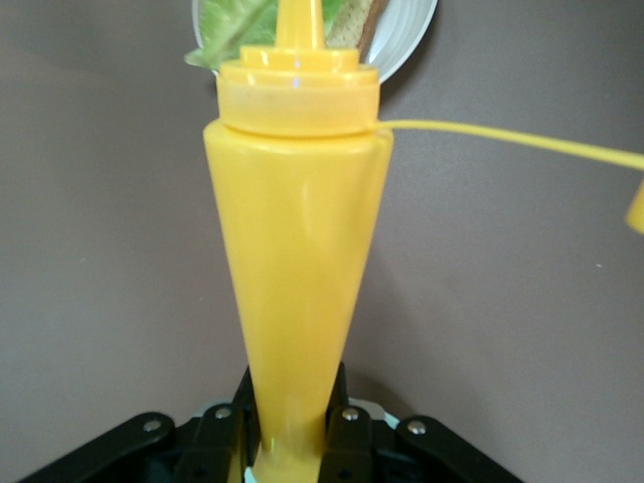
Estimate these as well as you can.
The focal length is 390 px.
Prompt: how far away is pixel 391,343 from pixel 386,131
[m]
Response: The actual distance between pixel 386,131 and pixel 391,343 is close to 0.157 metres.

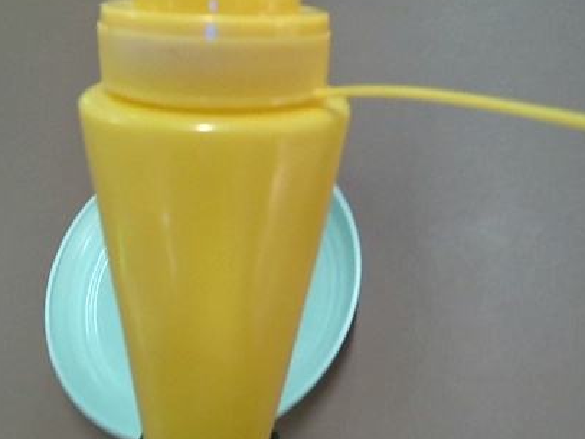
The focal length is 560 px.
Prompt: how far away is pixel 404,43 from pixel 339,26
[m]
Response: The actual distance between pixel 339,26 and pixel 404,43 is close to 0.053 metres.

